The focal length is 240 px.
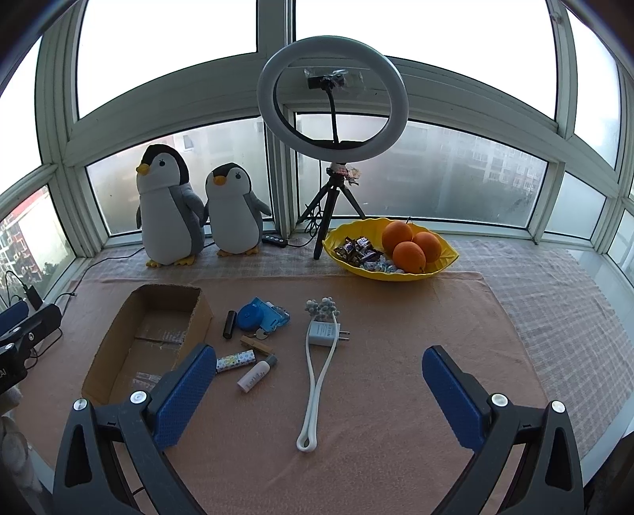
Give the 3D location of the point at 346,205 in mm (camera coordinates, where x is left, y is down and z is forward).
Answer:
(-75, -191, 651)

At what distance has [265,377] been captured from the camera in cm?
33.8

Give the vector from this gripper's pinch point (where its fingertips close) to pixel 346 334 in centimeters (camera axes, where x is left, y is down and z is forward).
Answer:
(-4.4, 5.8, 25.6)

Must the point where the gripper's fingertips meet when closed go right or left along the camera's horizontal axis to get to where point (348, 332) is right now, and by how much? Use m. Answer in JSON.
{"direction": "right", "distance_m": 0.048}

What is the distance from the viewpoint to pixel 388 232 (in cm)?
54.1

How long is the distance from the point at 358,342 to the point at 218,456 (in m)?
0.278

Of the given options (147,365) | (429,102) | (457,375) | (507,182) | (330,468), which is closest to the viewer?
(457,375)

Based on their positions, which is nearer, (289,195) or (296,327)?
(296,327)

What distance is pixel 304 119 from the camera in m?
0.478

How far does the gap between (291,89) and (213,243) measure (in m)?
0.433

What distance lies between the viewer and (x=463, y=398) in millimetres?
70

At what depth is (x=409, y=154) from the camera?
1.785ft

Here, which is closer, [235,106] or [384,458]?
[384,458]

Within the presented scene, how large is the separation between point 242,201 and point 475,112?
0.588 meters

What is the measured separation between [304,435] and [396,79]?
49.9cm

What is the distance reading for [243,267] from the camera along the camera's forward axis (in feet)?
1.772

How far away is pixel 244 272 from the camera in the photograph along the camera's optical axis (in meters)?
0.524

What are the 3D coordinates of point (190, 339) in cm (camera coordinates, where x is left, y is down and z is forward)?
(19.7, 9.8, 33.3)

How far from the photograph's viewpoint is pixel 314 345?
0.383m

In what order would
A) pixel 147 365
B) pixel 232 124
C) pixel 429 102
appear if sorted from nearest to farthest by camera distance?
pixel 147 365, pixel 429 102, pixel 232 124

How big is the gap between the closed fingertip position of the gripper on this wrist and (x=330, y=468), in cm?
22.8

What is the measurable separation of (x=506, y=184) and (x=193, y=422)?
0.980 metres

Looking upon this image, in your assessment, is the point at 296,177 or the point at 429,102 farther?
the point at 296,177

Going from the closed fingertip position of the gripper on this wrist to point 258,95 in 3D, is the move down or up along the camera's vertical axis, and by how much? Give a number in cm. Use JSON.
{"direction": "up", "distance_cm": 34.5}

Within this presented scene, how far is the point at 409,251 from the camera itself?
0.475 m

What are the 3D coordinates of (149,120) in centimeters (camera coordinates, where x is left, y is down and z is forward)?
(39.5, -36.3, 38.5)

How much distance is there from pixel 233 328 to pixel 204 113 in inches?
18.04
